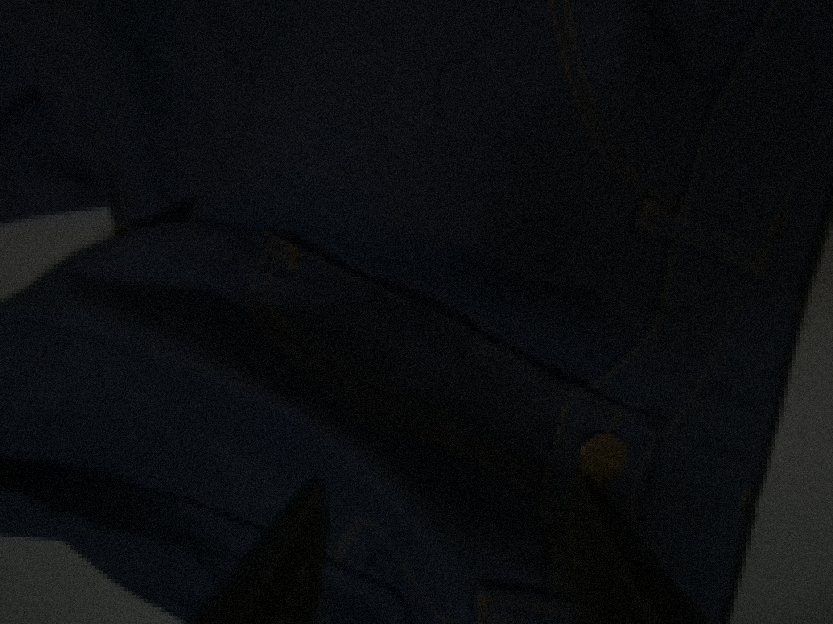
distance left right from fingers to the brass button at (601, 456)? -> 2.6 inches to the right
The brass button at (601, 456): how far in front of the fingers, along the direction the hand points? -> Roughly 2.2 inches
